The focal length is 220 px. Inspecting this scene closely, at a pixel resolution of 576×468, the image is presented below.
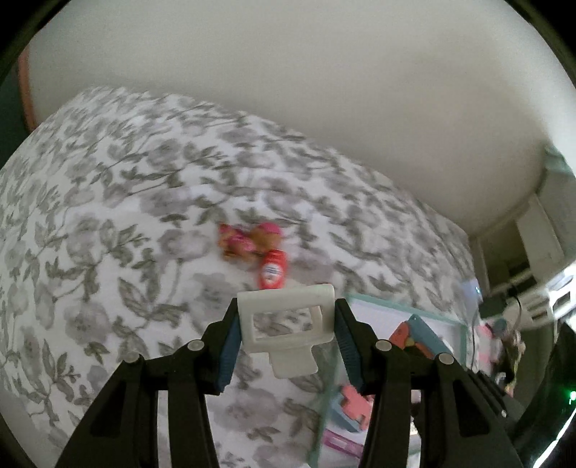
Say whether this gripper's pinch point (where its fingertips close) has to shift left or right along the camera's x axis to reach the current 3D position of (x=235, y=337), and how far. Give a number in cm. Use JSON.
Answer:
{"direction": "left", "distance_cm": 2.4}

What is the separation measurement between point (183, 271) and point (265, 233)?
0.349ft

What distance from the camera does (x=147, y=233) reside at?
0.239 meters

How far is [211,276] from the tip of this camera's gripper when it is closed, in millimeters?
144

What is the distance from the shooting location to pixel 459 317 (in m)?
0.350

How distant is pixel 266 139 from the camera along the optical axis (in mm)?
385

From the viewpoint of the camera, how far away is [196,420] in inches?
1.71

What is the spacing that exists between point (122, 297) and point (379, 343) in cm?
25.5

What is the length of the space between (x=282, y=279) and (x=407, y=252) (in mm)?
251

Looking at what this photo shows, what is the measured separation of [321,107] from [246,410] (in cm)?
53.0

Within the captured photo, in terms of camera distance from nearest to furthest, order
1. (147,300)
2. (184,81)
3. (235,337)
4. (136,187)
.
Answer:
(235,337) → (147,300) → (136,187) → (184,81)

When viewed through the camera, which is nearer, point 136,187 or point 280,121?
point 136,187

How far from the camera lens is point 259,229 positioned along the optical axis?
0.843 ft

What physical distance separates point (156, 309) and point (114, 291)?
2.36 inches

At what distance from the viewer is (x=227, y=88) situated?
390 mm

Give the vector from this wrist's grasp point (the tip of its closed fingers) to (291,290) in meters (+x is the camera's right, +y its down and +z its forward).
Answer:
(0.002, -0.013, -0.020)

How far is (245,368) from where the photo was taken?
8.29 inches

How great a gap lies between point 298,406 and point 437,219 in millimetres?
519

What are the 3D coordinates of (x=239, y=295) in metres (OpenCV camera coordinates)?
(-0.024, 0.024, 0.107)

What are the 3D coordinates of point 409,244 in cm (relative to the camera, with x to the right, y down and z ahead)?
(22.9, -0.5, 37.2)

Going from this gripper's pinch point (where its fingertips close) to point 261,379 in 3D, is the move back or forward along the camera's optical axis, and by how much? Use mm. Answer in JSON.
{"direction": "forward", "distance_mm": 79}

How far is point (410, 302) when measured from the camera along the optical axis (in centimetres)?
32.2

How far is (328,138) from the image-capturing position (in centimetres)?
44.9

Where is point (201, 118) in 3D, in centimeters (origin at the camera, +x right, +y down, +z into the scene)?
(-17.2, -25.7, 36.4)

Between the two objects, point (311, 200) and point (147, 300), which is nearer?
point (147, 300)

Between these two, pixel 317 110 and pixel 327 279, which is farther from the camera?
pixel 317 110

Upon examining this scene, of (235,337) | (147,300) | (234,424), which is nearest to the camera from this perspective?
(235,337)
